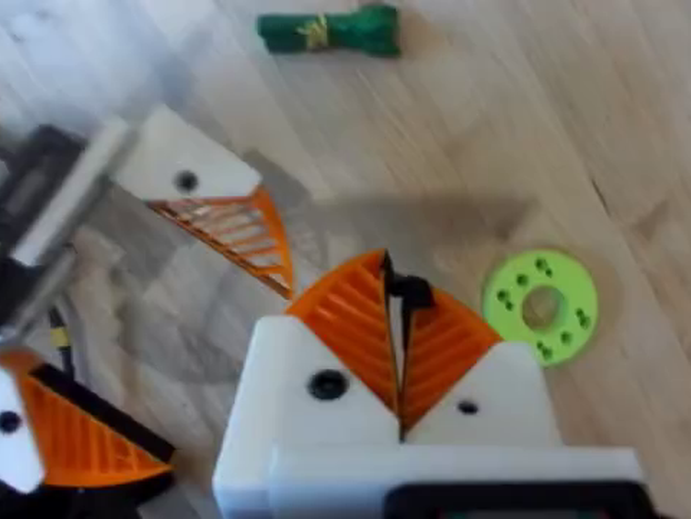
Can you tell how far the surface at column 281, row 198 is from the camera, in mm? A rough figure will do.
407 mm.
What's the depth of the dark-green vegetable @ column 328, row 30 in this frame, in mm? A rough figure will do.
370 mm.
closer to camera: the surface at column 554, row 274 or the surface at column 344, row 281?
The surface at column 344, row 281.
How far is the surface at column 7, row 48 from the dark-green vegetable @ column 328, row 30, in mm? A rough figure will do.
231 mm.
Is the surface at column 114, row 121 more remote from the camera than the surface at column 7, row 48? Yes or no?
No.
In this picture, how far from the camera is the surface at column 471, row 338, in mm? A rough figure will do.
170 mm.
